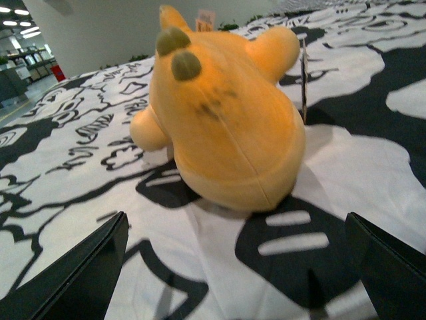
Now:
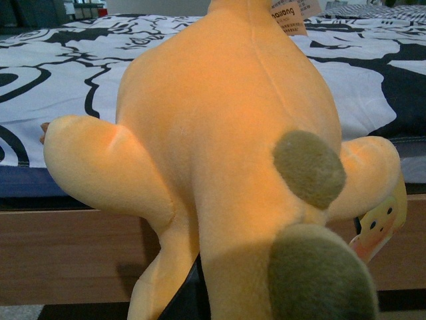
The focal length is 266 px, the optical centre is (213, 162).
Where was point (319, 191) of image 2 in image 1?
moved
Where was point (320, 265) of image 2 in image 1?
on the gripper
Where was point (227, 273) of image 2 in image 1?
moved
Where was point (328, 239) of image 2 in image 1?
on the gripper
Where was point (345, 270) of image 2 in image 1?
on the gripper
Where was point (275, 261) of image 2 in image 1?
on the gripper
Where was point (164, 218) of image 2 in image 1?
moved
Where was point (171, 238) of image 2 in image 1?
moved
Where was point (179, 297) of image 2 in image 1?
on the gripper
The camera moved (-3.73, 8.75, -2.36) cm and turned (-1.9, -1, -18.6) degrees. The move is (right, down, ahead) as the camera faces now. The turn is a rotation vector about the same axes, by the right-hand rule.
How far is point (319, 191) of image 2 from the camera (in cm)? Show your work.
In image 1: it moved, so can't triangulate
Estimated depth ≈ 6.0 cm
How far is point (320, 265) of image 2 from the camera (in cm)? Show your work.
In image 1: it moves with the camera, so can't triangulate
Estimated depth ≈ 5.0 cm
